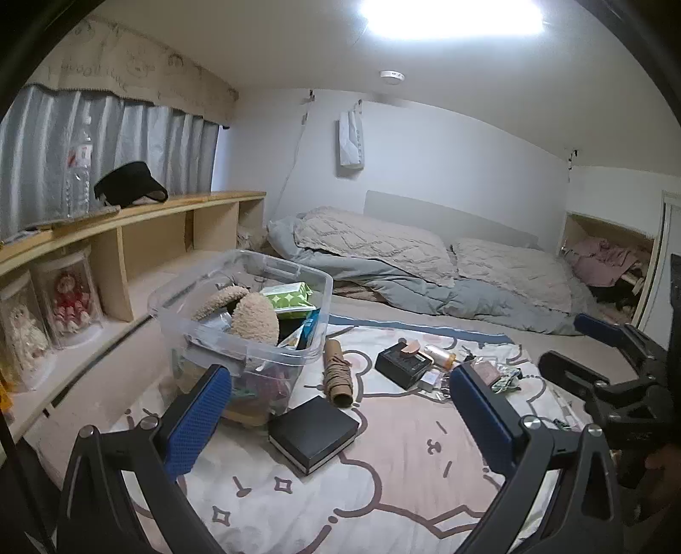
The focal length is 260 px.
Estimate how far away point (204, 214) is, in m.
1.072
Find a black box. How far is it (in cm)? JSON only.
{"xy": [312, 433], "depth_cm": 35.1}
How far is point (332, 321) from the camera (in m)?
0.762
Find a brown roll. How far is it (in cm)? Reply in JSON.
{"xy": [339, 375], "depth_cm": 50.5}
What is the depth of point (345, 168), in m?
1.282
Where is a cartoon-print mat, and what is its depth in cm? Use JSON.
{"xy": [383, 477], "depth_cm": 32.7}
